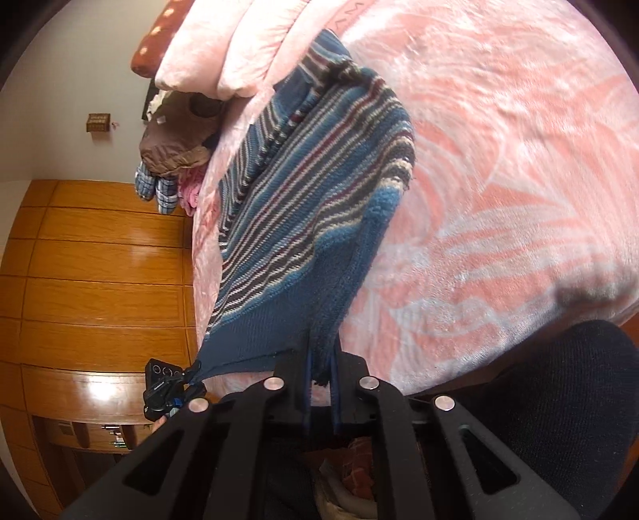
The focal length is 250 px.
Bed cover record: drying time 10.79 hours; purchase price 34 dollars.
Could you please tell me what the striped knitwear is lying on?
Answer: It is lying on the pink and white bed cover.
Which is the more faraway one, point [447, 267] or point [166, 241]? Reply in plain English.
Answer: My answer is point [166, 241].
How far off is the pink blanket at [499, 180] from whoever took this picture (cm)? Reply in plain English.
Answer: It's about 12.6 cm away.
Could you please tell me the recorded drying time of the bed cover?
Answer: 10.79 hours
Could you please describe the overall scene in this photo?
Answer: The photo looks sideways across a bed with a pink and white patterned cover, where a blue striped knit item is lying near the edge and touching a black gripper. Pink pillows and a pile of fabric items are at the head of the bed. Wooden furniture stands beside a pale wall.
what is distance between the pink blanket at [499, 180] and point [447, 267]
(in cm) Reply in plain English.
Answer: Around 7.5 cm.
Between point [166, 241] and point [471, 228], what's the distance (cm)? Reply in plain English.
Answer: Looks like 245.0 cm.
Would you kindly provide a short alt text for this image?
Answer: Gripper at a striped knit on a bed
